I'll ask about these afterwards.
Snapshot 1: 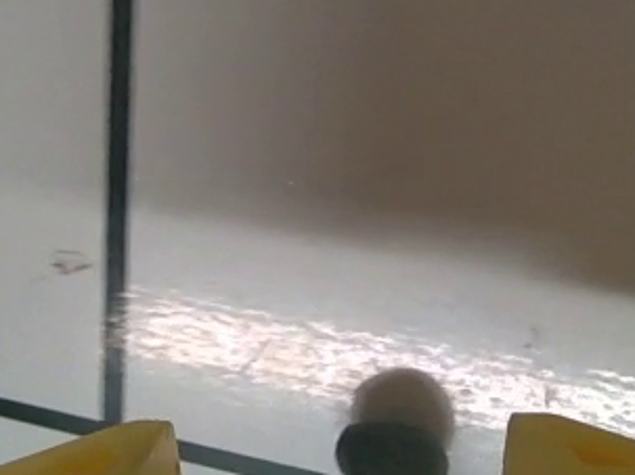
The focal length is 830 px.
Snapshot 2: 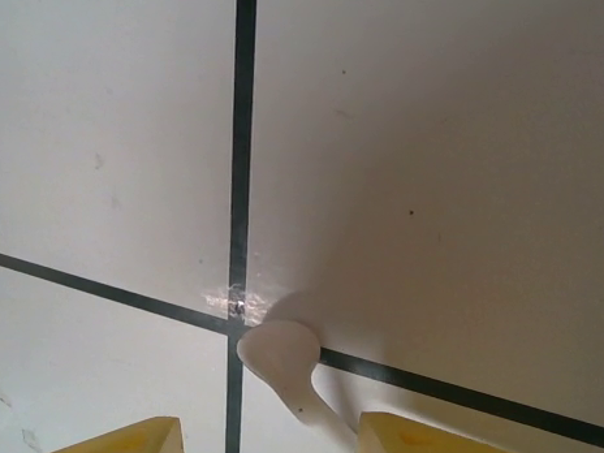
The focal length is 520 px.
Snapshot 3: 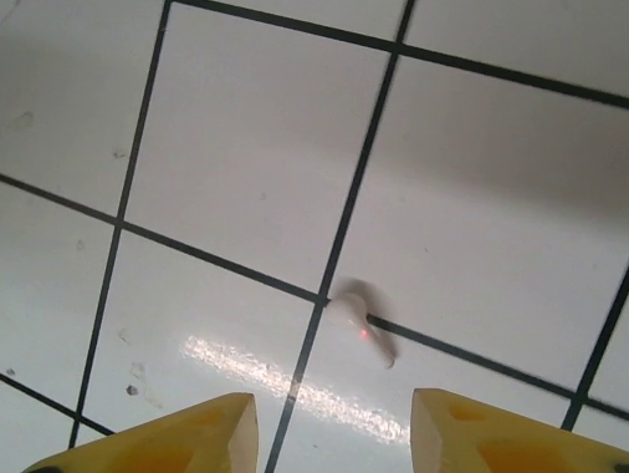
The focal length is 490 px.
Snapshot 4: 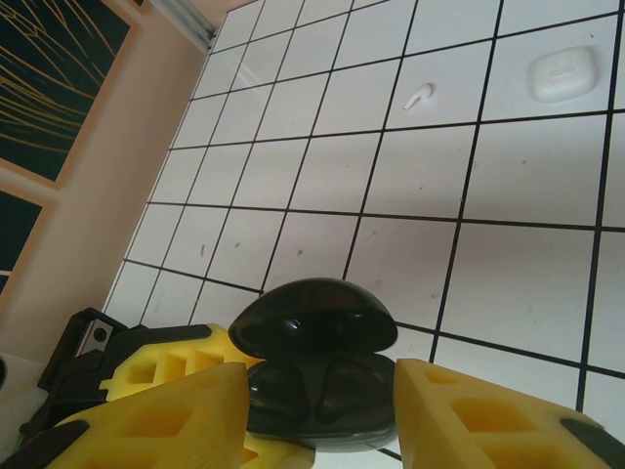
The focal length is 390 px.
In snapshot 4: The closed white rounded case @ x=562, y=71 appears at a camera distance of 31.5 cm.
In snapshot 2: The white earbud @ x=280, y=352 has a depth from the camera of 10.0 cm.
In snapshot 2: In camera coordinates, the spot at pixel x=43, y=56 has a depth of 10.9 cm.
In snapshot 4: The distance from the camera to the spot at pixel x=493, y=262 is 31.1 cm.
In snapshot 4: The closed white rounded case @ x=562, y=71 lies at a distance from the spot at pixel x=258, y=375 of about 35.2 cm.
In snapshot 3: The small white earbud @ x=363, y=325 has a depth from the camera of 19.1 cm.
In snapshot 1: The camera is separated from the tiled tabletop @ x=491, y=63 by 10.6 cm.
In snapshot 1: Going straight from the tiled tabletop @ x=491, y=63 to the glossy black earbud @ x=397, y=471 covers 6.0 cm.
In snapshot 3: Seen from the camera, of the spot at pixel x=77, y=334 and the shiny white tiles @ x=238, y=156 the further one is the spot at pixel x=77, y=334.
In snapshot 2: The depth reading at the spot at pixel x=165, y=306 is 11.6 cm.
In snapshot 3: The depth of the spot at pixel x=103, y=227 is 22.6 cm.
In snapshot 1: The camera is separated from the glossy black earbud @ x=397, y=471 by 12.4 cm.
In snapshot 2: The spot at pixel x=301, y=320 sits 10.4 cm from the camera.
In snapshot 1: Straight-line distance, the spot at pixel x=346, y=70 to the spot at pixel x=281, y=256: 3.0 cm.
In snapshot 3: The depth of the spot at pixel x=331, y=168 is 19.1 cm.
